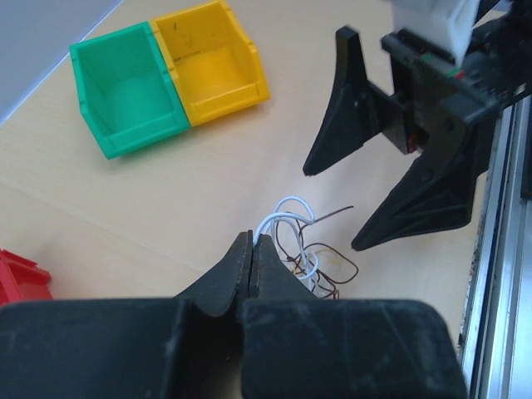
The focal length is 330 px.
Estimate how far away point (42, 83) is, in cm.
55.3
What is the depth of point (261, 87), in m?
0.45
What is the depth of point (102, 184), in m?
0.45
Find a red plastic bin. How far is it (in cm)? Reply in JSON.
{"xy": [25, 282], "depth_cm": 33.8}
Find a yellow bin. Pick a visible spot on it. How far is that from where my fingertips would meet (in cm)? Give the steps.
Where the fingertips would meet: pixel (255, 239), depth ~ 14.9 cm
Yellow bin: pixel (209, 54), depth ~ 54.6 cm
Forward = object depth - fingertip depth = 54.6 - 14.9 = 39.7 cm
Right of the fingertips ~ -9.3 cm
Down from the fingertips ~ -26.9 cm
Straight-line distance = sqrt(forward**2 + right**2 + down**2) = sqrt(39.7**2 + (-9.3)**2 + (-26.9)**2) = 48.8 cm
